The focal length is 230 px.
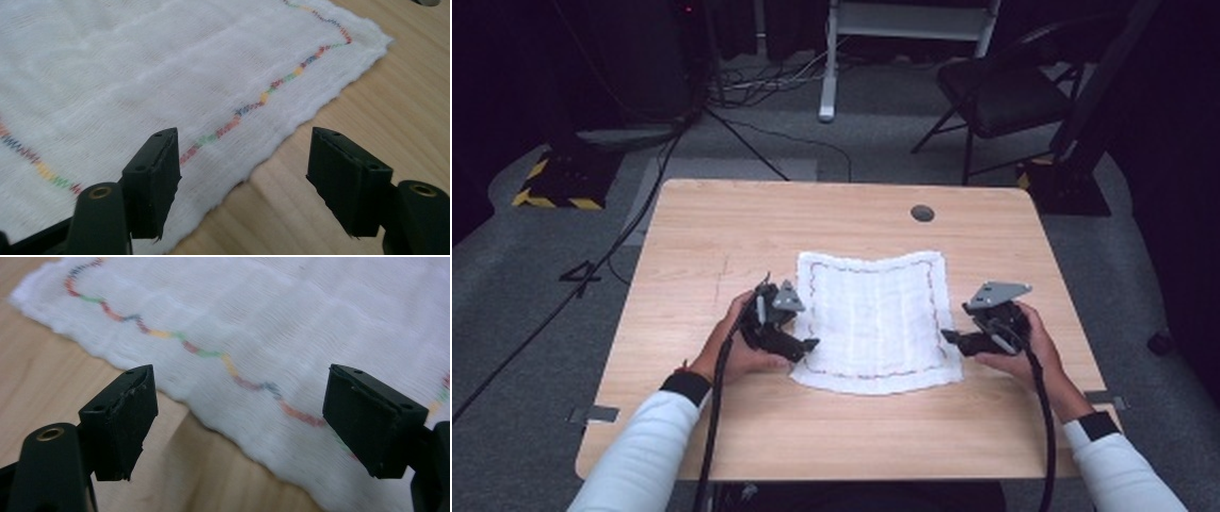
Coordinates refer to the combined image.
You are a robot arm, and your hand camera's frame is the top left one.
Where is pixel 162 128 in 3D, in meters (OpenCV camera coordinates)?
(-0.037, 0.001, 0.137)

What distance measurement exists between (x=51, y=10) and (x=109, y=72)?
67 millimetres

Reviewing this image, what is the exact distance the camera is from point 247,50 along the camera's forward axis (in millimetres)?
172

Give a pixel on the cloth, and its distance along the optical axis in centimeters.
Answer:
(132,73), 14.8 centimeters

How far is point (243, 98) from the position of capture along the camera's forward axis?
0.154 meters

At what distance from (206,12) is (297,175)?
140 millimetres

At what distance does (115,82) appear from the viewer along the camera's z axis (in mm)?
145

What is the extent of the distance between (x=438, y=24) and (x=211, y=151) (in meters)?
0.253

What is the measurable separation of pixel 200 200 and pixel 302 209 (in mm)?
57

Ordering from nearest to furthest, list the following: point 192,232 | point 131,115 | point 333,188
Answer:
point 333,188 < point 192,232 < point 131,115

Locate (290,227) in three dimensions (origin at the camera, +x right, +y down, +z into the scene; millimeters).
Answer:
(36, 54, 125)

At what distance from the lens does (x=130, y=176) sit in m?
0.066

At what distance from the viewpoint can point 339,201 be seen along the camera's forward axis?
0.078 metres

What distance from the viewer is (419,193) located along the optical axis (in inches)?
2.45

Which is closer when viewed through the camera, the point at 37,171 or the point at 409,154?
the point at 37,171

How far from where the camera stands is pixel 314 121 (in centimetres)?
15.6

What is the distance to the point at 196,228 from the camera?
0.118 m

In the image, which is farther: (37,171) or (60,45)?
(60,45)
